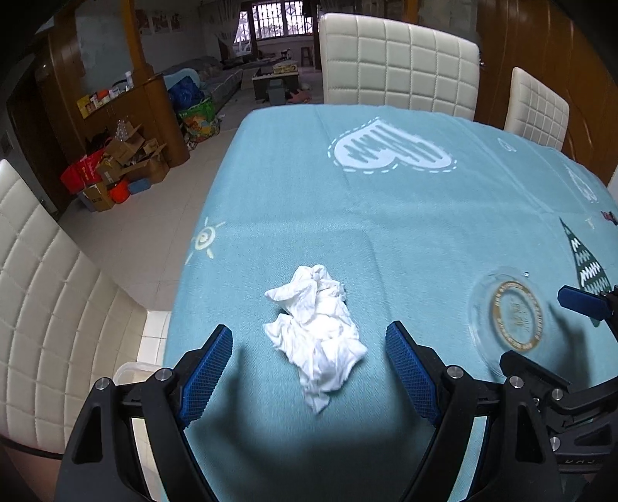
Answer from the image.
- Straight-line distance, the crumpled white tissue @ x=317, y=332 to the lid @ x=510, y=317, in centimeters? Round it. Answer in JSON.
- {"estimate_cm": 14}
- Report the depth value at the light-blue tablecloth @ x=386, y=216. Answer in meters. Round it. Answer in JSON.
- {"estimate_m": 0.19}
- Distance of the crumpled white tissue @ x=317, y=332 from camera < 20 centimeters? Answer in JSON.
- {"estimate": true}
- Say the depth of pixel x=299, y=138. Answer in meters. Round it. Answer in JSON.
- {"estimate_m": 0.27}
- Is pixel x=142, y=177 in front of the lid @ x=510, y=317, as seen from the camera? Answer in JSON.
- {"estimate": false}
